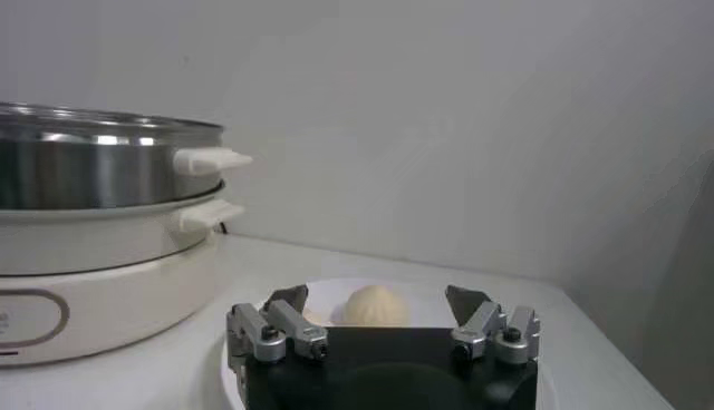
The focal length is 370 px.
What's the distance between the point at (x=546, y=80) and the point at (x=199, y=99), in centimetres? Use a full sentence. The segment joining the point at (x=546, y=80) and the point at (x=199, y=99) has a length of 60.9 cm.
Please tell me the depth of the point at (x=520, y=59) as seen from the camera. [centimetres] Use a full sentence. In this image, the depth of the point at (x=520, y=59) is roughly 57.1 cm.
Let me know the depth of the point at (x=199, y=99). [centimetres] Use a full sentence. Along the camera's viewing axis, the point at (x=199, y=99) is 68.9 cm out.
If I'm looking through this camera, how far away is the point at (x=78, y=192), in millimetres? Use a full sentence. The point at (x=78, y=192) has a depth from the camera of 298 mm.
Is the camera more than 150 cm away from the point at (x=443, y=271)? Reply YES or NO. NO.
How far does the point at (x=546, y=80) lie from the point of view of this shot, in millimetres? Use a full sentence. The distance from the camera to the point at (x=546, y=80) is 570 mm.
